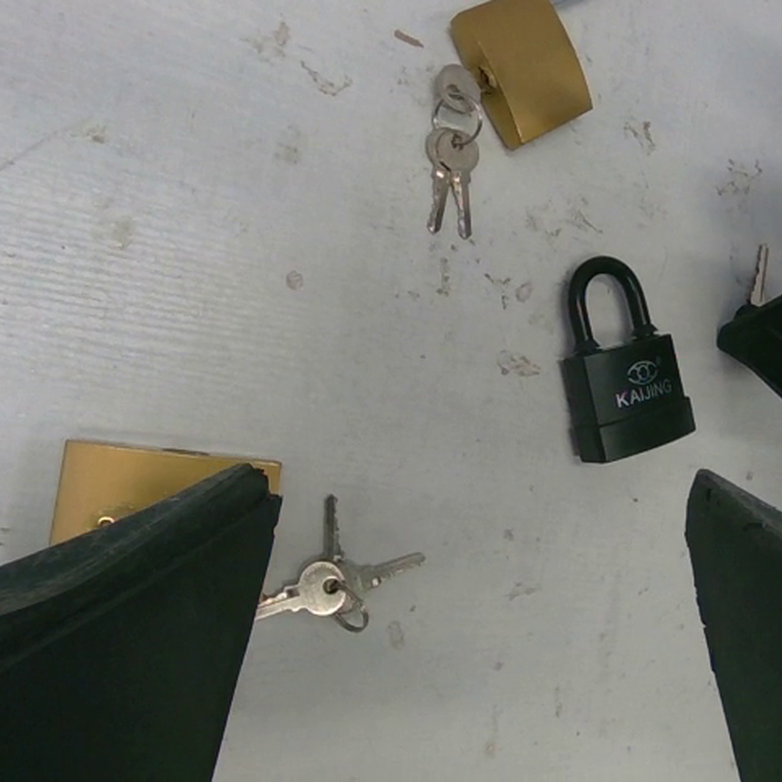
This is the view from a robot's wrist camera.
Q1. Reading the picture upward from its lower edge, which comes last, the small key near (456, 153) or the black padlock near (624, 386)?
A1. The small key.

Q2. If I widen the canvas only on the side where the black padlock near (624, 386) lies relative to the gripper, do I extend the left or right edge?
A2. Right.

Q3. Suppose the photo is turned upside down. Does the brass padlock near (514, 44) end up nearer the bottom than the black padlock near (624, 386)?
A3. Yes.

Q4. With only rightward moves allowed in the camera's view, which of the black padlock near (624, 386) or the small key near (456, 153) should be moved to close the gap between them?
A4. The small key.

